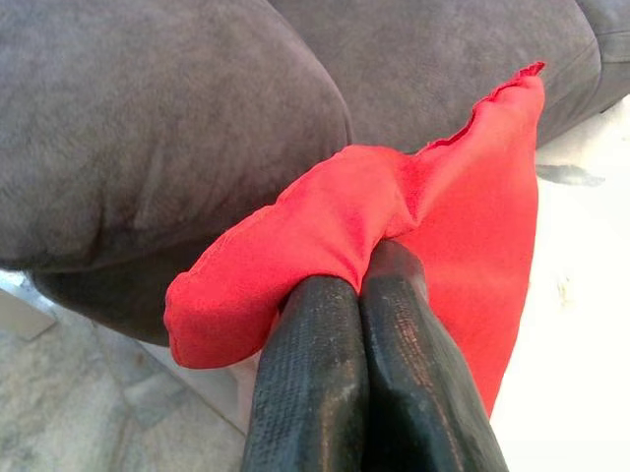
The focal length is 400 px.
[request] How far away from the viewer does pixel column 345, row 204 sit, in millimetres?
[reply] approx. 85 millimetres
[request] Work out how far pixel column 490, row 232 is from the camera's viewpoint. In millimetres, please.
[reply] approx. 133 millimetres
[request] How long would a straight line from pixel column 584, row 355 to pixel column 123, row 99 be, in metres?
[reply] approx. 0.87 metres
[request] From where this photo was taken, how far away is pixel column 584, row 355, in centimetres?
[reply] approx. 75 centimetres
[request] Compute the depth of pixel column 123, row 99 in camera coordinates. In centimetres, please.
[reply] approx. 19 centimetres
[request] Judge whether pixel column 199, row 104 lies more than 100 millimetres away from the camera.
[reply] yes
